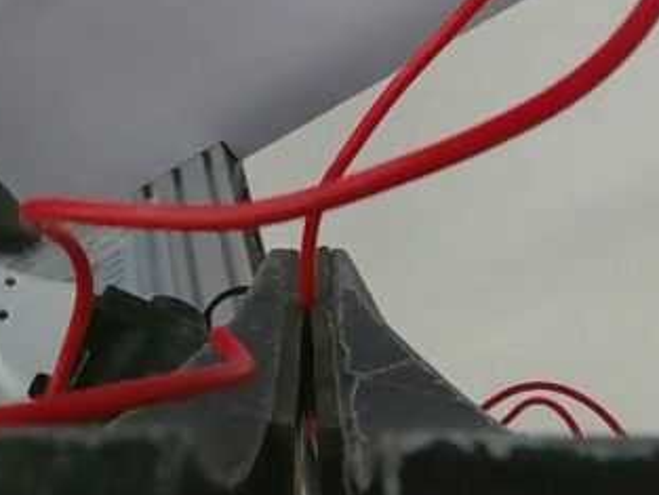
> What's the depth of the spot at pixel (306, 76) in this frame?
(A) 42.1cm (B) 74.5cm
(B)
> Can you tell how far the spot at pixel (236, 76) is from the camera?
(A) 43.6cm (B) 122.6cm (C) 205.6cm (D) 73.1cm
(D)
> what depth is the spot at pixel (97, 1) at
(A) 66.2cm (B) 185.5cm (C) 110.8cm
(A)
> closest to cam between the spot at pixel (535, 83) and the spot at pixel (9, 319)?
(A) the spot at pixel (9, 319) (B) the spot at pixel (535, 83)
(A)
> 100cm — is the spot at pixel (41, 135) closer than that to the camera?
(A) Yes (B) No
(A)
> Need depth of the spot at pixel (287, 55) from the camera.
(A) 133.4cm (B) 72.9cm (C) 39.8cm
(B)
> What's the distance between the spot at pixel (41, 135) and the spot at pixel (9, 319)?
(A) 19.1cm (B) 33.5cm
(B)
